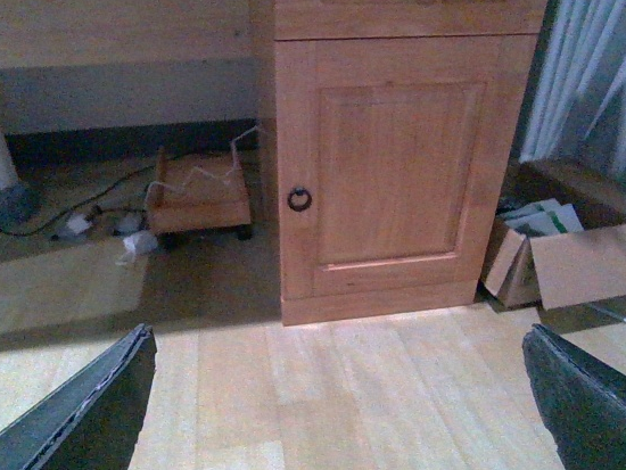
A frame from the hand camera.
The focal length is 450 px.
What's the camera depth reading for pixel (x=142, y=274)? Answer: 107.2 cm.
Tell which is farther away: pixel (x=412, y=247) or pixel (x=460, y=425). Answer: Pixel (x=412, y=247).
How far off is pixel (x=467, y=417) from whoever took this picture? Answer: 73.7 cm.
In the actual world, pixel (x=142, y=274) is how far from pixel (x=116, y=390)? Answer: 106.3 cm.
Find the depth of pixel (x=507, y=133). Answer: 80.2 cm.
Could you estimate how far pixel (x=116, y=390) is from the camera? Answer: 7.9 cm.
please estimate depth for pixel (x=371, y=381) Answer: 80.0 cm.
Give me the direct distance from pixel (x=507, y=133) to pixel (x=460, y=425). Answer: 49.8 cm.
